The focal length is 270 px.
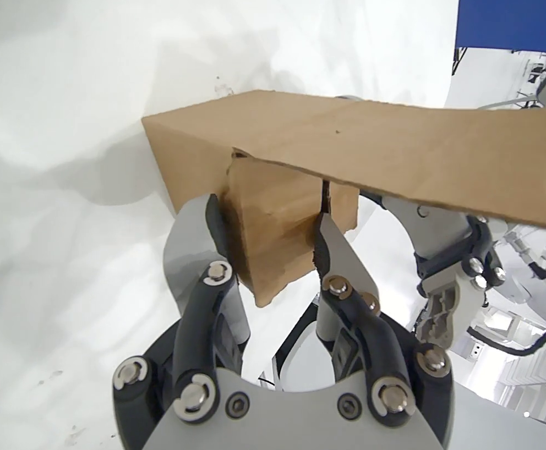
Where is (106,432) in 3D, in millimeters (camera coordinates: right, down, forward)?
(-126, 156, 196)

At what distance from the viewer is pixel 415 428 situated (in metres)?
0.05

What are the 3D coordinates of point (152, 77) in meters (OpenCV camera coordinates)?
(-0.060, -0.074, 0.132)

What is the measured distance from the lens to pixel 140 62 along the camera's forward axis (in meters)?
0.13

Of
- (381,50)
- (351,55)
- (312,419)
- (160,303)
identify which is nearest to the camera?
(312,419)

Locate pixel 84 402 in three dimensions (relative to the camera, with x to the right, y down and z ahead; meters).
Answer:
(-0.126, 0.118, 0.174)

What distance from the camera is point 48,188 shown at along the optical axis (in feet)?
0.40

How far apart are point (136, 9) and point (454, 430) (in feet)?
1.77

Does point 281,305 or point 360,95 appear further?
point 281,305

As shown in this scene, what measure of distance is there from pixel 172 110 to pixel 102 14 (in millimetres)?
48

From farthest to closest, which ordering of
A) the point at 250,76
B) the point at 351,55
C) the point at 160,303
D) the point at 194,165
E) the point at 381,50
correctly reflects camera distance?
1. the point at 381,50
2. the point at 351,55
3. the point at 160,303
4. the point at 250,76
5. the point at 194,165

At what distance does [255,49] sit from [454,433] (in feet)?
1.66

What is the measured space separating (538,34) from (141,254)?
39.44 inches

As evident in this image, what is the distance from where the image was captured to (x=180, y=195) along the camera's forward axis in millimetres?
149

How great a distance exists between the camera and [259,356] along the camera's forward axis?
12.60 inches

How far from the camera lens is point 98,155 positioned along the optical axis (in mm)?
130

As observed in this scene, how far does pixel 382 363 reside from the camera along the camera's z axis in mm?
61

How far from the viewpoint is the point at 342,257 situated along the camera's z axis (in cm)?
10.3

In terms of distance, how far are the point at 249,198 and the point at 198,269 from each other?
0.103ft

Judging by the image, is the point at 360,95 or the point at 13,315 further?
the point at 360,95

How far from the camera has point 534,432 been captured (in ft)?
1.00

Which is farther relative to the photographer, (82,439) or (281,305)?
(281,305)

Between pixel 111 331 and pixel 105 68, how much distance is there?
0.15 meters
